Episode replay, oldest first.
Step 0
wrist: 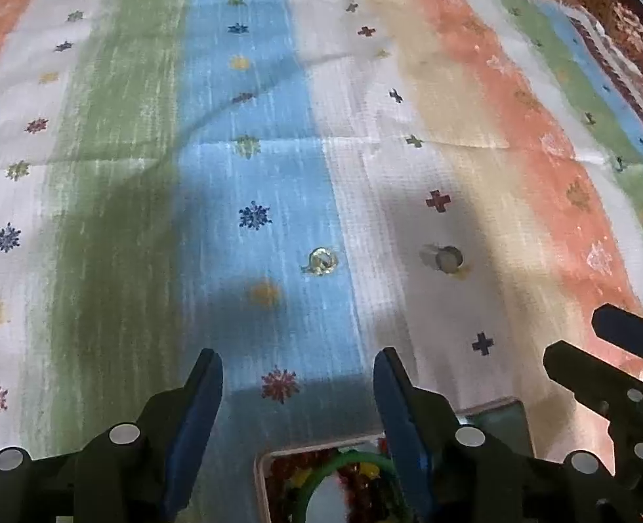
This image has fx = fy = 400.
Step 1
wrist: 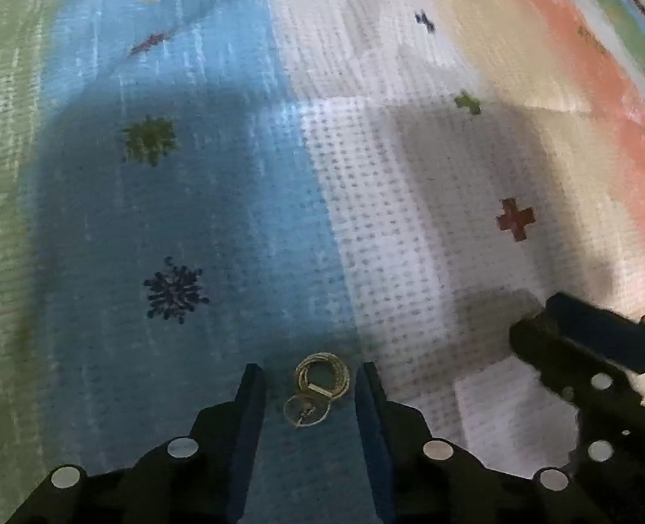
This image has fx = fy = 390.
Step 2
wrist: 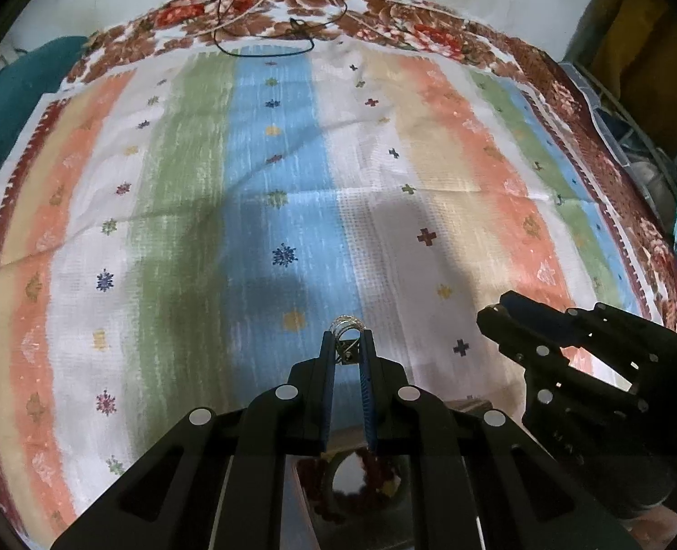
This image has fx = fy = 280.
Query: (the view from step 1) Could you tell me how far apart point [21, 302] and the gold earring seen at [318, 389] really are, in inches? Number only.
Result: 4.4
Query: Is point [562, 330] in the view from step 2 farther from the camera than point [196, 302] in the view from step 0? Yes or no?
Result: no
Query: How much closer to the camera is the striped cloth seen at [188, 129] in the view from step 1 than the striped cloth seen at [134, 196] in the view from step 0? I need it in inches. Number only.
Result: 4.9
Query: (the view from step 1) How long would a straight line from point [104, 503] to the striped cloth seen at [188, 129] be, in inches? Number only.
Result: 5.0
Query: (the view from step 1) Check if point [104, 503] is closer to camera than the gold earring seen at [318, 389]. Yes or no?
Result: yes
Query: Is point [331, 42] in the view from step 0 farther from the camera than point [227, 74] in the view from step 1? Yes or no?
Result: yes
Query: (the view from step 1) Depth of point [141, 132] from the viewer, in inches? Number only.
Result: 5.3
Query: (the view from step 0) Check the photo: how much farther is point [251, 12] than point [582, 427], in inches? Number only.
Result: 5.1
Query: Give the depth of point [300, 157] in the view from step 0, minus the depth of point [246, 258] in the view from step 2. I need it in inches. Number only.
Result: 2.5
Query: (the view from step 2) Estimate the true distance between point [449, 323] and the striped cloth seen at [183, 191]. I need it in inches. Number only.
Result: 11.6
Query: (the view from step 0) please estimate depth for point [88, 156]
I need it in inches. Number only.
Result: 10.5
